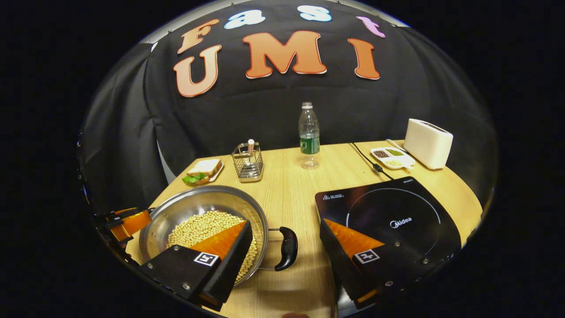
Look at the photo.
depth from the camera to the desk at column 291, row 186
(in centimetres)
about 38.0 centimetres
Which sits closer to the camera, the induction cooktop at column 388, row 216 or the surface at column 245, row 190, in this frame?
the induction cooktop at column 388, row 216
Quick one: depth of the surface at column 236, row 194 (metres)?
about 0.262 metres
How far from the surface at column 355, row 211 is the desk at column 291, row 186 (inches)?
about 7.9 inches
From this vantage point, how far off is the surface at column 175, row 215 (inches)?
about 9.6 inches
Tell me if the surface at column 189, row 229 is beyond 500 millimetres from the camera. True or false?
false
